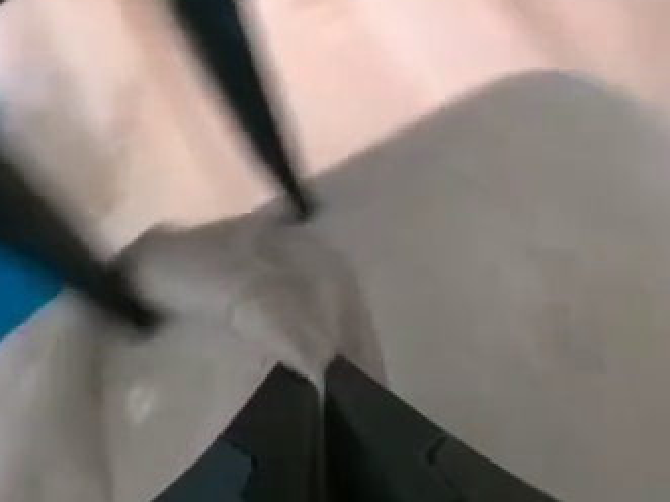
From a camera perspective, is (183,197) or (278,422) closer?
(278,422)

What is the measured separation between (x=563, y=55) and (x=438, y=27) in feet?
0.158

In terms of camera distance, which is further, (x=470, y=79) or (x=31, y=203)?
(x=470, y=79)

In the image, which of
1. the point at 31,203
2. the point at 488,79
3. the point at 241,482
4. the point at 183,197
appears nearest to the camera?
the point at 241,482

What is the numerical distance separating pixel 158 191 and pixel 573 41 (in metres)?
0.177

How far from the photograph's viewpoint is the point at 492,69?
0.250m

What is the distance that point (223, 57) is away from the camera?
4.86 inches

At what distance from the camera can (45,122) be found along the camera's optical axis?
1.090ft

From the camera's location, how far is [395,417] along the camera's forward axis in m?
0.081

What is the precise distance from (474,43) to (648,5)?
0.185 ft

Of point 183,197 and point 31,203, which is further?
point 183,197

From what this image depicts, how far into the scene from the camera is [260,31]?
293 millimetres

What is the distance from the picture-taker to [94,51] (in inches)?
13.02

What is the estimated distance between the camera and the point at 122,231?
0.967ft

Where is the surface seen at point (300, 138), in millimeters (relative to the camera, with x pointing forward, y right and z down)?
(272, -15, -46)

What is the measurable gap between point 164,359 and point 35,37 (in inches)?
11.26

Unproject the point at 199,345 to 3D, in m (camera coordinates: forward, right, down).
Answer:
(0.137, -0.029, 0.020)

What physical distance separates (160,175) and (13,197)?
0.567 feet

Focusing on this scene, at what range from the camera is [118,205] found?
0.984 ft

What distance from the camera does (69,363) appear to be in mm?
145

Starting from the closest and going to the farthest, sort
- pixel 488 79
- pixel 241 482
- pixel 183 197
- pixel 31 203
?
1. pixel 241 482
2. pixel 31 203
3. pixel 488 79
4. pixel 183 197

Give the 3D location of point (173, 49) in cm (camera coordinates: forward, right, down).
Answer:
(31.0, -7.8, -9.6)

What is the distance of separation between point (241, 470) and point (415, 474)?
18 mm
